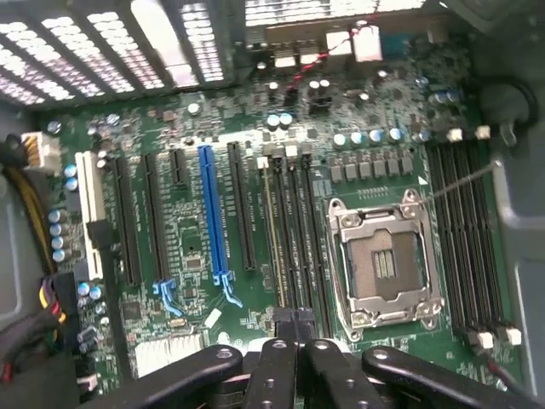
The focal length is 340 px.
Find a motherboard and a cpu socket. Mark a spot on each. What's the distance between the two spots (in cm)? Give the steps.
Motherboard: at (267, 193), depth ≈ 24.0 cm
Cpu socket: at (383, 255), depth ≈ 24.2 cm
Offset in the image plane ≈ 9.4 cm
Depth offset = 24.2 − 24.0 = 0.2 cm
Distance = √(offset in the image plane² + depth offset²) = √(9.4² + 0.2²) = 9.4 cm
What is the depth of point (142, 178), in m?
0.24
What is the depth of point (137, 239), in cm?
23.9
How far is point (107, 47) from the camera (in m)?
0.17
